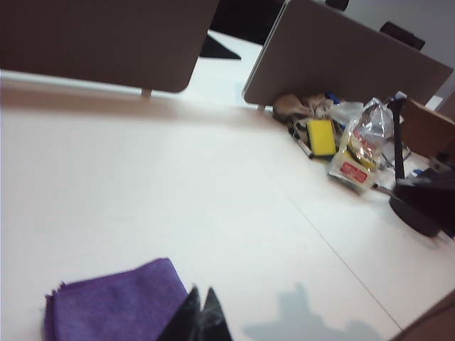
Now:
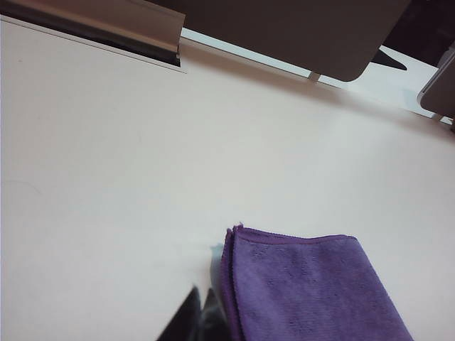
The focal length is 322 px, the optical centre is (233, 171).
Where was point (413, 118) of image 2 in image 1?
[240, 114]
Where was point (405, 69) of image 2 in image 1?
[239, 58]
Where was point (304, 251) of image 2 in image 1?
[124, 284]
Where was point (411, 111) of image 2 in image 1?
[240, 107]
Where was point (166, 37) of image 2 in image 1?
out of view
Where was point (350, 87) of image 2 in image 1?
[184, 95]
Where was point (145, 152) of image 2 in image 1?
out of view
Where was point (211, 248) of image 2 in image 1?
[40, 310]
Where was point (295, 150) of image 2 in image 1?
[124, 183]
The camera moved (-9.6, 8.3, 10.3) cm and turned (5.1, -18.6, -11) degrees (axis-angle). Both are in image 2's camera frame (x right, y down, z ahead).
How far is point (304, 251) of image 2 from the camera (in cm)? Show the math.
Same point in image 1: (124, 284)
Lens distortion: small
Without the rotation = (124, 284) rotated by (-5.1, 18.6, 11) degrees = (209, 296)
Disparity in x = 209 - 304 = -95 px
Pixels from centre = 209 - 233 = -24 px
Depth = (focal length * move right - pixels from centre * move ahead) / disparity = (322 * (-9.6) - (-24) * 10.3) / (-95) = (-3091.2 - (-247.2)) / (-95) = -2844 / (-95) = 29.9 cm
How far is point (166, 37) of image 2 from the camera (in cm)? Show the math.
Same point in image 1: out of view, so can't triangulate
Depth by eye ≈ 57.7 cm
